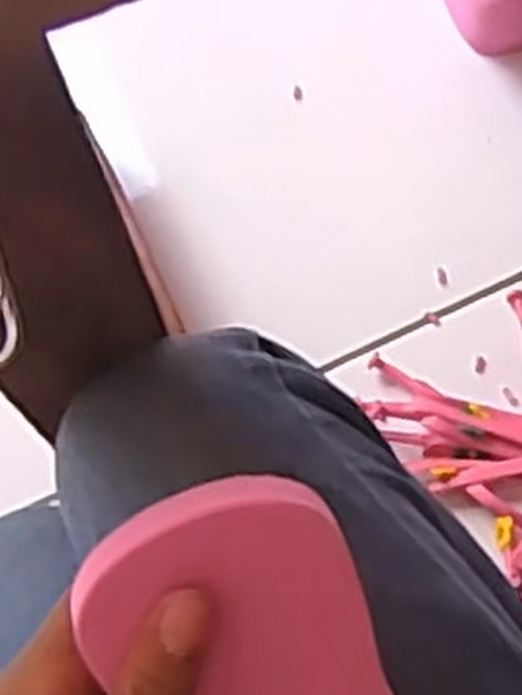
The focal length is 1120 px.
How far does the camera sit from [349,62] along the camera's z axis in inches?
33.99

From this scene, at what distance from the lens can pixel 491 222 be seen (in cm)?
80.9

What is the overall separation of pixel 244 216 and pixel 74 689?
1.740ft

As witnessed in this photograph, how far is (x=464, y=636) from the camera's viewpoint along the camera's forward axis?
0.425m

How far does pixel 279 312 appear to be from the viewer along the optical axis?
789mm

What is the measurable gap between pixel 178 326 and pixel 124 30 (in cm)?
24.2

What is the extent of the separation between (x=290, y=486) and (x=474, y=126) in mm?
587

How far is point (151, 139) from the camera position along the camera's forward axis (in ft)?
2.690

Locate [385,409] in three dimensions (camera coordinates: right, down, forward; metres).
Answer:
(0.083, 0.040, 0.746)

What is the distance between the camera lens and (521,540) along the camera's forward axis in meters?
0.716

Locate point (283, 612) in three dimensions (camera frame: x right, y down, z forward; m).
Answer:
(0.007, 0.073, 0.327)

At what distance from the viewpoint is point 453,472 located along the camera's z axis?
744 mm

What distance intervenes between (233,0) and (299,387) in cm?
50.9

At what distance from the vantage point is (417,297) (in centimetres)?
79.6

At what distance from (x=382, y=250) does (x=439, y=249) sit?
4.2cm

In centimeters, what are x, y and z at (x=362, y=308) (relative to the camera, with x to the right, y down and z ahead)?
(7.2, -2.7, 79.3)

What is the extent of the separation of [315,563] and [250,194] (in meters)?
0.530

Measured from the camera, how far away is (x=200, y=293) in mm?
782
